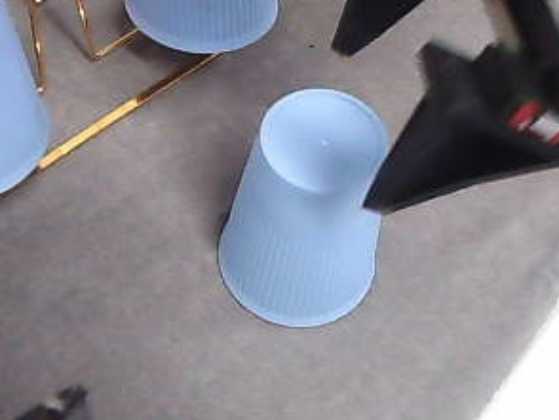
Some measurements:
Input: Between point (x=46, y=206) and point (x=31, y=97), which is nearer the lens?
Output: point (x=31, y=97)
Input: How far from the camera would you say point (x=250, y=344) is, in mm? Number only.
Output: 439
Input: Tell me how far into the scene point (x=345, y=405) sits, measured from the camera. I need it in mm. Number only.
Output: 427
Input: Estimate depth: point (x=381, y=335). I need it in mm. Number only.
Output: 448
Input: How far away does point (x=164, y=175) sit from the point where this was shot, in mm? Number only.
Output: 488
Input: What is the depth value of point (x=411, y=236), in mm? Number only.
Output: 482
